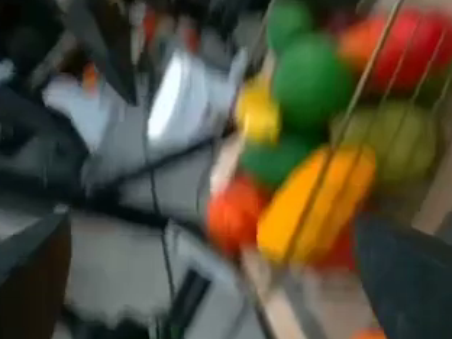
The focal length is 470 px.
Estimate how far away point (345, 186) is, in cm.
35.8
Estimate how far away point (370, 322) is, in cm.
41.6
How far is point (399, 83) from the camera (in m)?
0.37
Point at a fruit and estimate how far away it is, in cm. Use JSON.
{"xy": [422, 41], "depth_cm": 34.8}
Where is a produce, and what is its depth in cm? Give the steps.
Pixel: (313, 81)
Edge pixels: (285, 49), (330, 117)
Size in pixels = √((330 − 285)² + (117 − 49)²) = 82 px
Actual size ≈ 6.7 cm
Distance from the camera = focal length × actual size ÷ size in pixels = 470 × 6.7 ÷ 82 = 38.4 cm
